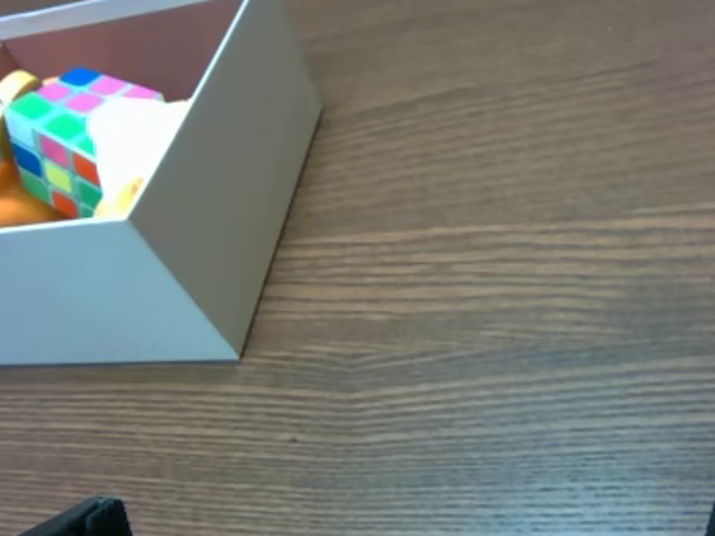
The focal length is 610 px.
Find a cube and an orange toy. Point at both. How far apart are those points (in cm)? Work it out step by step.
Cube: at (47, 112), depth ≈ 28.6 cm
Orange toy: at (6, 205), depth ≈ 30.2 cm
Offset across the image ≈ 5.1 cm
Depth offset = 30.2 − 28.6 = 1.6 cm
Straight-line distance = √(offset across the image² + depth offset²) = √(5.1² + 1.6²) = 5.3 cm
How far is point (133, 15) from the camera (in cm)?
35.0
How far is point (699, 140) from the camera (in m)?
0.294
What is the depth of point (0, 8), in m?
0.658
